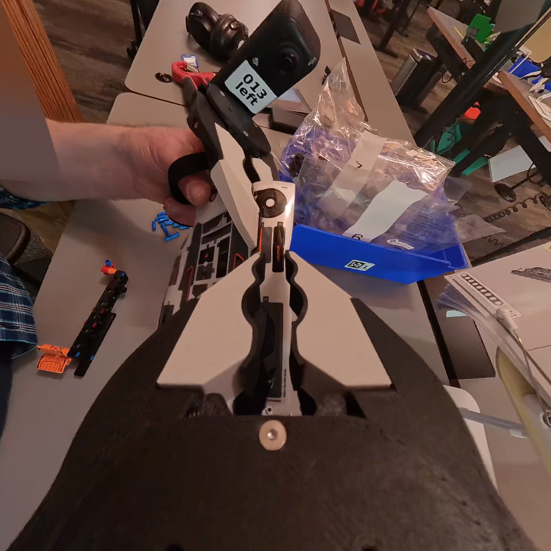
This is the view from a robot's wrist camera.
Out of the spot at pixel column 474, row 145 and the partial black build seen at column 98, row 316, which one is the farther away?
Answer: the spot at pixel column 474, row 145
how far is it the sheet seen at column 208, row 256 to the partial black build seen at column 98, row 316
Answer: 0.179 metres
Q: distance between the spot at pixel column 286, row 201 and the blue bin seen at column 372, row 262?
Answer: 0.257 metres
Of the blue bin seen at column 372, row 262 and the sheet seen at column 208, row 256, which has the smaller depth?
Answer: the sheet
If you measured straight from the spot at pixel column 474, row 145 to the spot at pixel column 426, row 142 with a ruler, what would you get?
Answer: 1.728 metres
